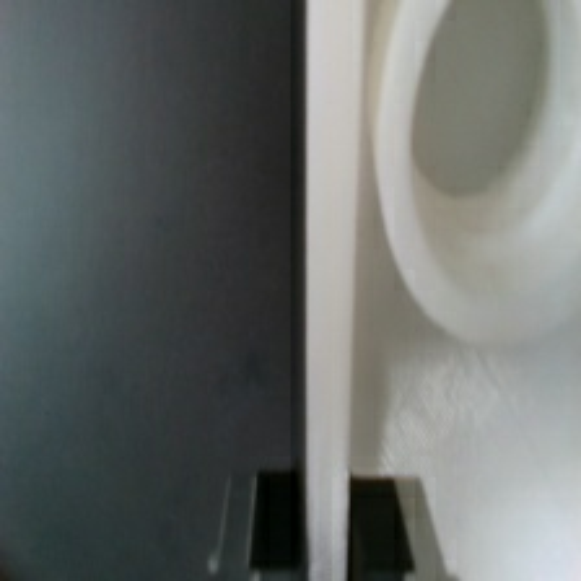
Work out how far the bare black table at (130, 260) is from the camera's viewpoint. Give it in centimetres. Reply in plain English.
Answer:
Looking through the camera, the bare black table at (130, 260) is about 10.7cm away.
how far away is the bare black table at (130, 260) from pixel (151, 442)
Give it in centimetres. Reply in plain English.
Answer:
The distance from pixel (151, 442) to the bare black table at (130, 260) is 3.2cm.
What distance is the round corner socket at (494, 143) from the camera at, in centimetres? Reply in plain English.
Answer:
The round corner socket at (494, 143) sits 10.2cm from the camera.
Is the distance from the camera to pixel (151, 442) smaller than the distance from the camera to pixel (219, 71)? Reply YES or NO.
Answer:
NO
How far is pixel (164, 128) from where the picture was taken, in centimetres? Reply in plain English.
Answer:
The distance from the camera to pixel (164, 128) is 9.8cm.
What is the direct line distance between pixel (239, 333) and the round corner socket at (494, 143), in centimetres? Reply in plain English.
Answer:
The distance from pixel (239, 333) to the round corner socket at (494, 143) is 6.9cm.
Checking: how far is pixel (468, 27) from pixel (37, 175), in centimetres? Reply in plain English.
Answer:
As the crow flies, pixel (468, 27) to pixel (37, 175) is 10.8cm.
